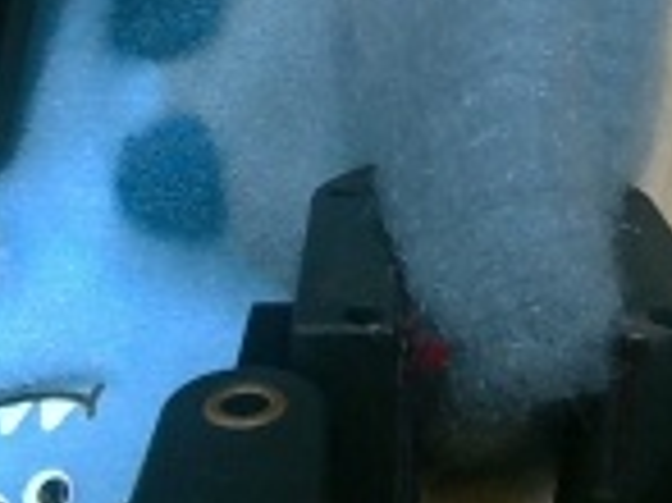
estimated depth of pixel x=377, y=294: 8 cm
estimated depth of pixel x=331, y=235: 9 cm
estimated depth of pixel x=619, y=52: 9 cm
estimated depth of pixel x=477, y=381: 8 cm
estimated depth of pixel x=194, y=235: 10 cm
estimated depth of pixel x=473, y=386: 8 cm
